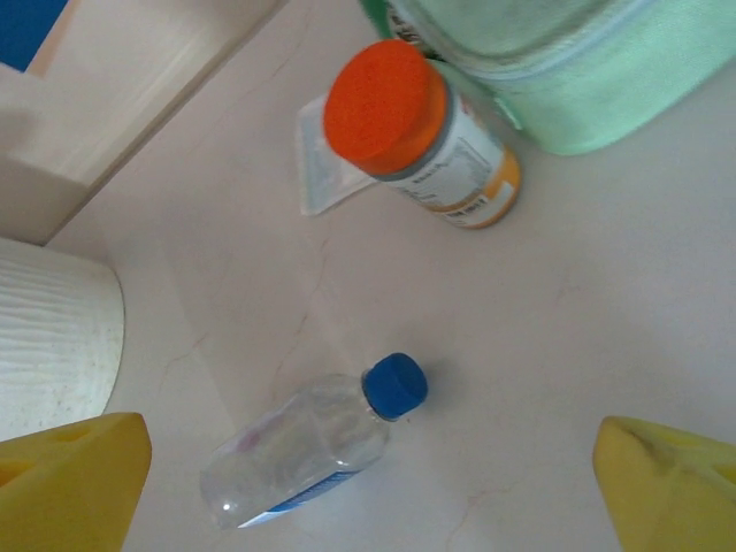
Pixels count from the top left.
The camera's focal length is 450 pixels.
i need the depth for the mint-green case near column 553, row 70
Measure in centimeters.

It's 16.3 centimeters away.

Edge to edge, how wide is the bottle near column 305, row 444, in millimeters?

Best guess: 53 millimeters.

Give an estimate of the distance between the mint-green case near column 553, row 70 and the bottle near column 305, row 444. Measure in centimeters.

Around 21.3 centimeters, point to point.

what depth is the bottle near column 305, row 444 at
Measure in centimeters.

Estimated at 24.7 centimeters.

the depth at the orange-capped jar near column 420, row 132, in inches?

The orange-capped jar near column 420, row 132 sits about 6.8 inches away.

